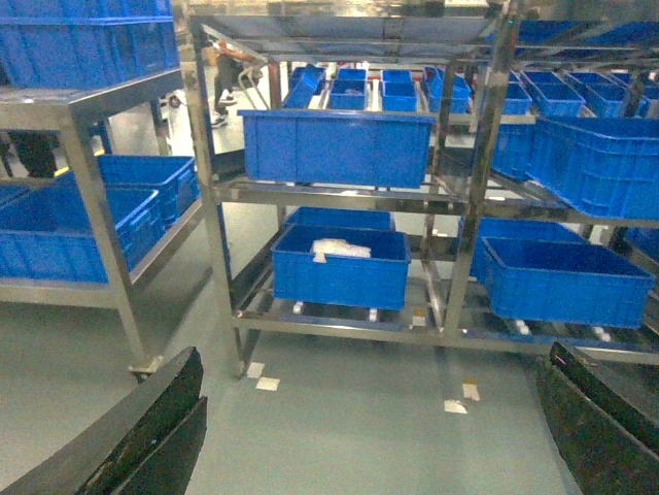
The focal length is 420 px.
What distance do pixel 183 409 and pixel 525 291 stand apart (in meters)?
1.293

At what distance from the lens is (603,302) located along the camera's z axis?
1.234m

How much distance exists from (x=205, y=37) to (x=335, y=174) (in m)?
0.455

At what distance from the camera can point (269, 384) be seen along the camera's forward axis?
1.393 meters

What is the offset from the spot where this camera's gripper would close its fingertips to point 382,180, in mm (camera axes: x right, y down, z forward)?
(100, -216, 947)

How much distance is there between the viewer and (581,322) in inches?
49.98

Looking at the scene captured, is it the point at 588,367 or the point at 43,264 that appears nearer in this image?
the point at 588,367

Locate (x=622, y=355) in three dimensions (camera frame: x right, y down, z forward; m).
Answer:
(0.812, 0.279, 1.188)

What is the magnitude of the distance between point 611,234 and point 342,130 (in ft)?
4.422

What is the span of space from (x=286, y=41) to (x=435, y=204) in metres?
0.623

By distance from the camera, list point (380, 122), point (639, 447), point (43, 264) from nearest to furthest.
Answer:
point (639, 447), point (380, 122), point (43, 264)

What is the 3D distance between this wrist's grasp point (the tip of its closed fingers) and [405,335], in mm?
1156

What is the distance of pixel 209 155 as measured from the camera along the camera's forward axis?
1007 millimetres

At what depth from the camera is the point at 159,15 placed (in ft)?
4.384

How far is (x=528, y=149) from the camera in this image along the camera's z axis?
1.218m

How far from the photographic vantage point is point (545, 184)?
3.584ft

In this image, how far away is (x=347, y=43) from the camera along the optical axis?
1.141m

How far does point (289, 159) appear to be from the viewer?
1055 mm

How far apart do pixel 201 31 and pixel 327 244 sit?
2.119ft

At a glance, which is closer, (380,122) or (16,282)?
(380,122)

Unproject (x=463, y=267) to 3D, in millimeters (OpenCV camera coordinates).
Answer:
(322, 25, 1076)

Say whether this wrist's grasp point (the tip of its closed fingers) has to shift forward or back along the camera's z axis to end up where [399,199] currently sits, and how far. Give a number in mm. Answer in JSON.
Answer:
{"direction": "forward", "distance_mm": 896}

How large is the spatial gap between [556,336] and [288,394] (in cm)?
84.6

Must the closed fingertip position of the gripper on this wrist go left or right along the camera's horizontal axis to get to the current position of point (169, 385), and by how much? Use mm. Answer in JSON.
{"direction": "left", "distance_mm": 43}

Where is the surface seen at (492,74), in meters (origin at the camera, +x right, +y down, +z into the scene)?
(0.312, -0.372, 0.842)

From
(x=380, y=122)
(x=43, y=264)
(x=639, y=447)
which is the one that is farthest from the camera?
(x=43, y=264)

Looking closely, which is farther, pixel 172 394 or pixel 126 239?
pixel 126 239
